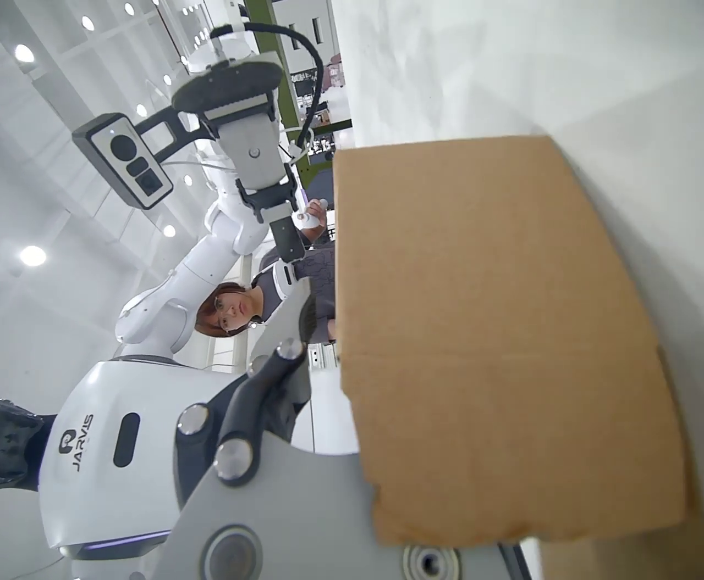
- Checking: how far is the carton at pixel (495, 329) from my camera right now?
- Its depth is about 6.1 cm.
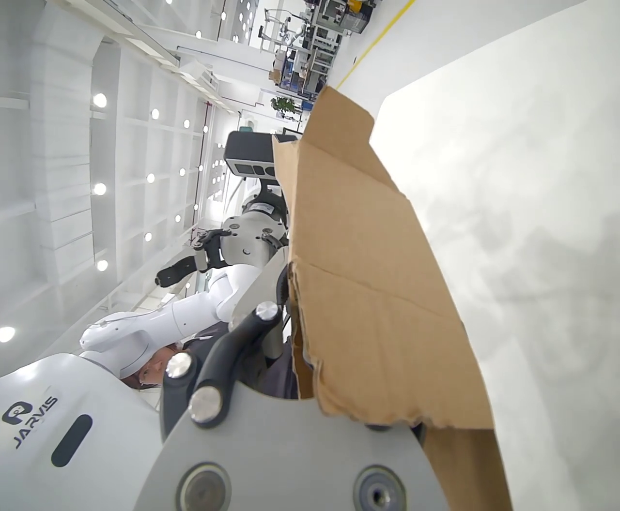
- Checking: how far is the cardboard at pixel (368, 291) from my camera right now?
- Its depth is about 7.7 cm.
